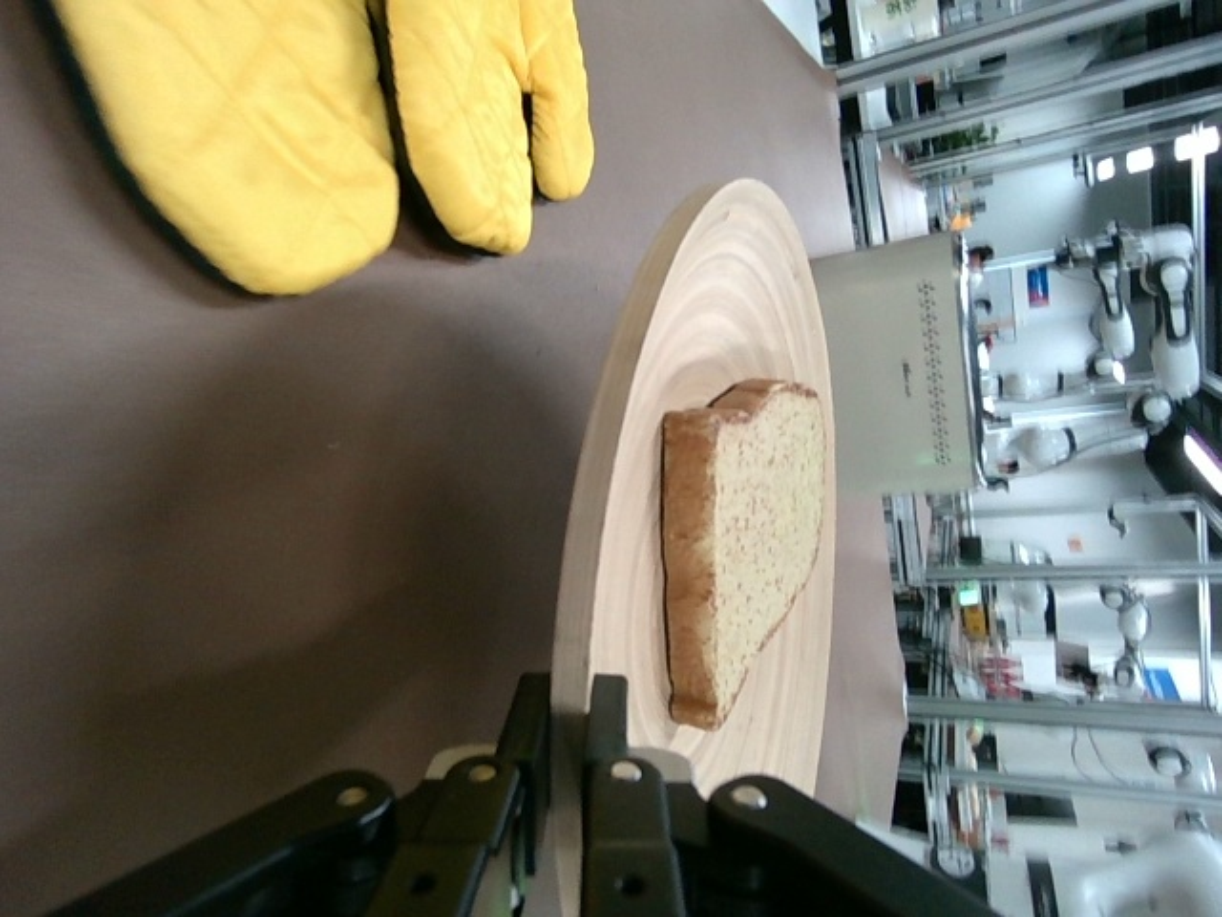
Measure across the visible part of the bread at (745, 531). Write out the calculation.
True span: about 10.0 cm
Endpoints: (745, 381), (745, 679)
Apparent span = 679 - 381 = 298 px
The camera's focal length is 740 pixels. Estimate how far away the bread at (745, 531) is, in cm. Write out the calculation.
Distance = focal length * true span / apparent span = 740 * 10.0 / 298 = 24.8 cm
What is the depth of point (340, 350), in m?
0.233
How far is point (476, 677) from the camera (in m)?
0.280
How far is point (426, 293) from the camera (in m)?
0.273
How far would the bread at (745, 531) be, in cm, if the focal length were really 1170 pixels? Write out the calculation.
Distance = focal length * true span / apparent span = 1170 * 10.0 / 298 = 39.3 cm
